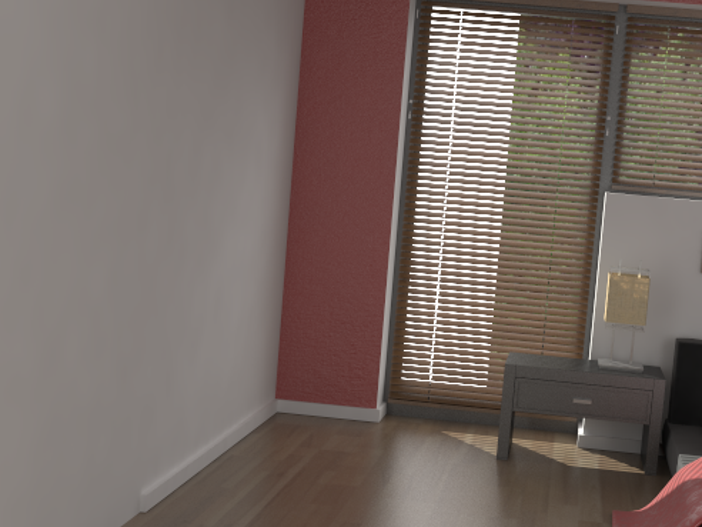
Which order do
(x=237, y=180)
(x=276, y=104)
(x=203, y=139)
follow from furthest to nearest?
(x=276, y=104) → (x=237, y=180) → (x=203, y=139)

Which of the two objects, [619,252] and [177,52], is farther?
[619,252]

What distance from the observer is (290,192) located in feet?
20.1

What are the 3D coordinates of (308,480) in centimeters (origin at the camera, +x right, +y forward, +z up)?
(-16, 493, -84)

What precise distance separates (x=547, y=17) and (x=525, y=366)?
1751 mm

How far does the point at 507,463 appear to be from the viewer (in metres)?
5.43

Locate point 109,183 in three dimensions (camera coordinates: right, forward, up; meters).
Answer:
(-0.70, 3.81, 0.23)

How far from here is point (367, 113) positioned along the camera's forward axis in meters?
6.05

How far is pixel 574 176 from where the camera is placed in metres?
6.07

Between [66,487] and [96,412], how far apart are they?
0.27m

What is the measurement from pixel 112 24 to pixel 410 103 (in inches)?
105

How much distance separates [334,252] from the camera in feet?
20.1

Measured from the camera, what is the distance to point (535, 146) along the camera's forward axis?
239 inches

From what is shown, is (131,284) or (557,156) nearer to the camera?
(131,284)

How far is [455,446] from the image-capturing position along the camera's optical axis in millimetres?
5710

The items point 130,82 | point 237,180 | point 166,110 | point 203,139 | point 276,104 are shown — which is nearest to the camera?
point 130,82

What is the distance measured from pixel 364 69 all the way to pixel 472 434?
181 centimetres

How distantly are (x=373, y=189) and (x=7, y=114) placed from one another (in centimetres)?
308

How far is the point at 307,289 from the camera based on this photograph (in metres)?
6.16

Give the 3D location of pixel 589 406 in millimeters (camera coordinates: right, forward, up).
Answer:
(1036, 5418, -620)

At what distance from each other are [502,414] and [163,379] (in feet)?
5.47

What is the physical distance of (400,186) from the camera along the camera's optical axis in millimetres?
6234

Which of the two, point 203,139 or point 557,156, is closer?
point 203,139
